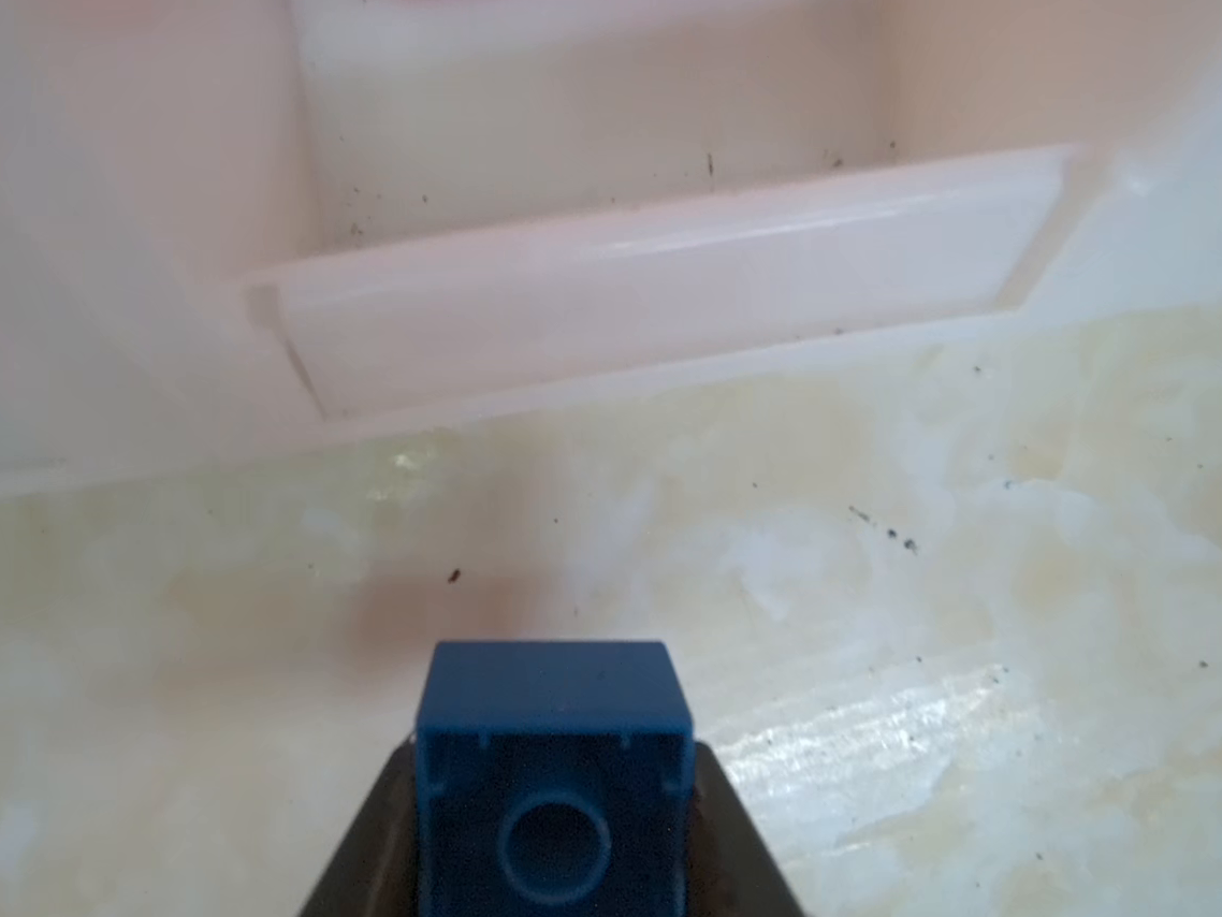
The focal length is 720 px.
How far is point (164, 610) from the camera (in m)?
0.123
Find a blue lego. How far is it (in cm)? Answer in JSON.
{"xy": [553, 730], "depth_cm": 7.8}
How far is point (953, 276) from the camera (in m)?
0.089
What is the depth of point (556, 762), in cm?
8.0
